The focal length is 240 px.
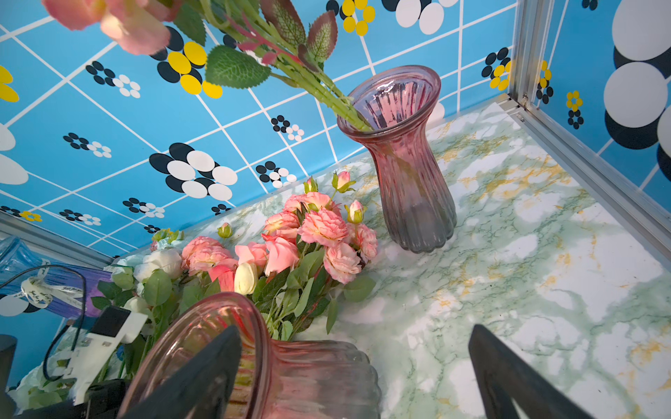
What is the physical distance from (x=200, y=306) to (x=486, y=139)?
47.6cm

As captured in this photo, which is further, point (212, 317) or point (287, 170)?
point (287, 170)

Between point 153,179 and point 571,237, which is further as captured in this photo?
point 153,179

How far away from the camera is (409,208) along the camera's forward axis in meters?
0.277

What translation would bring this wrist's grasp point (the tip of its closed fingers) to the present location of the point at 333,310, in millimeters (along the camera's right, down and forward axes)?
(-21, 85, 227)

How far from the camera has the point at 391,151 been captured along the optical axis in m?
0.225

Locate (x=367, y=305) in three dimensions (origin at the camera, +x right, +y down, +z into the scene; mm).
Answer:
(27, 133, 332)

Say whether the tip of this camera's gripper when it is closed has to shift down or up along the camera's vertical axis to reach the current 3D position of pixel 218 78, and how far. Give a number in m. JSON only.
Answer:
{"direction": "up", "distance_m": 0.117}

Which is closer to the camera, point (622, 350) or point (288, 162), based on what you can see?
point (622, 350)

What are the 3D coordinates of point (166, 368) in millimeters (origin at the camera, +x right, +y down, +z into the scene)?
(-116, 97, 148)

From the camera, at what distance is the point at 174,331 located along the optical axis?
6.08 inches

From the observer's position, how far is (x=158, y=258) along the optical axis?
0.437 m

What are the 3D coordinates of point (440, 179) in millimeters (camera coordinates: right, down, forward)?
(108, -28, 275)

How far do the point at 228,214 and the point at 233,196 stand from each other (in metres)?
0.055

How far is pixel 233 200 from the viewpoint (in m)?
0.635

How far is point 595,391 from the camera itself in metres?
0.212

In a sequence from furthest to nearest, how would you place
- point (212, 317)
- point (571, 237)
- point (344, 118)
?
point (571, 237) > point (344, 118) > point (212, 317)

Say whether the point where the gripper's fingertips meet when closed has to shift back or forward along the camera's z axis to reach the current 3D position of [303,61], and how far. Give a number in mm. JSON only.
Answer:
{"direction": "forward", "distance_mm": 63}

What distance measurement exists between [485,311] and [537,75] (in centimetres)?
44.1

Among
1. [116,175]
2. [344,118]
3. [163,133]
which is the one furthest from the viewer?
[116,175]

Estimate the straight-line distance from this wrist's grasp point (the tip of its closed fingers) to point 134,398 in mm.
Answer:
146

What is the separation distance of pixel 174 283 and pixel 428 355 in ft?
1.544

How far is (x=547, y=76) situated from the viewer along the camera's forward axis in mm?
429

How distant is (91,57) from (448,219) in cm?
60.7

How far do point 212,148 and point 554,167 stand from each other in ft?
2.101

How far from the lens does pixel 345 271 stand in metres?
0.320

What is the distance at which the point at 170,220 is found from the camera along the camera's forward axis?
65.4 cm
